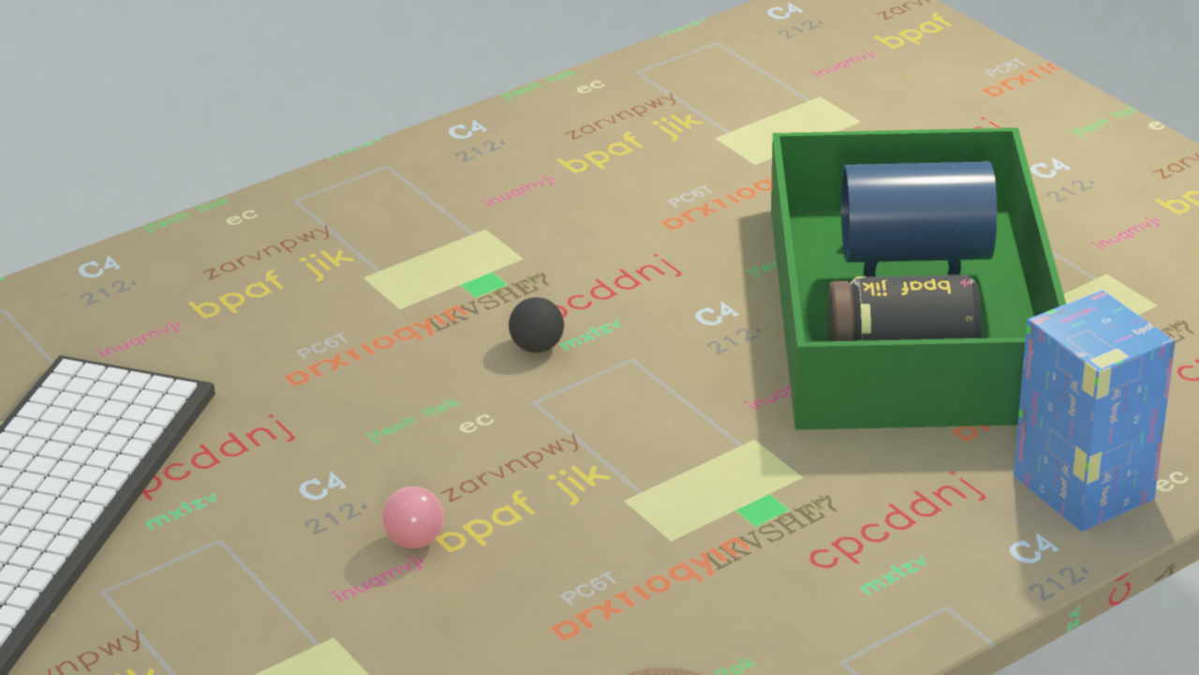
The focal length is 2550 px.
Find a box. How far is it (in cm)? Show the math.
Position in the image: (1092, 409)
Endpoints: (1083, 530), (1105, 291)
Size in pixels = sqrt((1105 - 1083)**2 + (530 - 291)**2) = 240 px
Real size ~ 16.6 cm
Distance = focal length * real size / size in pixels = 2550 * 16.6 / 240 = 176.4 cm
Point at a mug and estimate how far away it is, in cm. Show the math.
Position in the image: (918, 213)
Endpoints: (917, 163), (919, 260)
Size in pixels = sqrt((919 - 917)**2 + (260 - 163)**2) = 97 px
Real size ~ 7.4 cm
Distance = focal length * real size / size in pixels = 2550 * 7.4 / 97 = 194.5 cm
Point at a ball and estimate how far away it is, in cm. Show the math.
Position in the image: (536, 324)
Endpoints: (536, 297), (536, 352)
Size in pixels = 352 - 297 = 55 px
Real size ~ 4.1 cm
Distance = focal length * real size / size in pixels = 2550 * 4.1 / 55 = 190.1 cm
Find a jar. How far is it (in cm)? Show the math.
Position in the image: (904, 308)
Endpoints: (827, 309), (980, 306)
Size in pixels = sqrt((980 - 827)**2 + (309 - 306)**2) = 153 px
Real size ~ 11.2 cm
Distance = focal length * real size / size in pixels = 2550 * 11.2 / 153 = 186.7 cm
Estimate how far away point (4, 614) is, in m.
1.70
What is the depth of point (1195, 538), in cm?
176.8
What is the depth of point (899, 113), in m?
2.24
